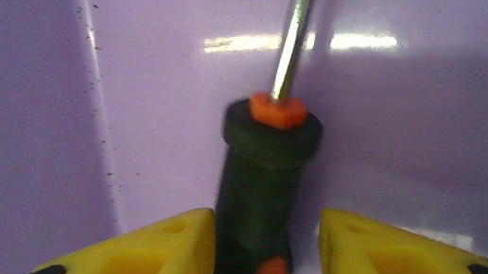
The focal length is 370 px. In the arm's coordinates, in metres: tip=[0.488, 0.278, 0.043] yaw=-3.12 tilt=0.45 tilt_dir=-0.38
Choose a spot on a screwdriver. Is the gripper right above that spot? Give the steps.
Screwdriver: pixel (265, 167)
Going straight down, the gripper lands at: (267, 226)
Error right in the image ≈ 0.002 m
Error up in the image ≈ 0.020 m
Image right, in the arm's axes = (cos(yaw), sin(yaw)) = (cos(-3.12), sin(-3.12)) = (-1.000, -0.022)
Image up, in the arm's axes = (-sin(yaw), cos(yaw)) = (0.022, -1.000)
Move = error right · image right + error up · image up = 0.002 · (-1.000, -0.022) + 0.020 · (0.022, -1.000) = (-0.002, -0.020) m
Target = tip + move = (0.488, 0.278) + (-0.002, -0.020) = (0.486, 0.258) m
Length of the move = √((-0.002)² + (-0.020)²) = 0.02010 m
Lined up (within 0.02 m)? 0.02010 ≥ 0.02, so no
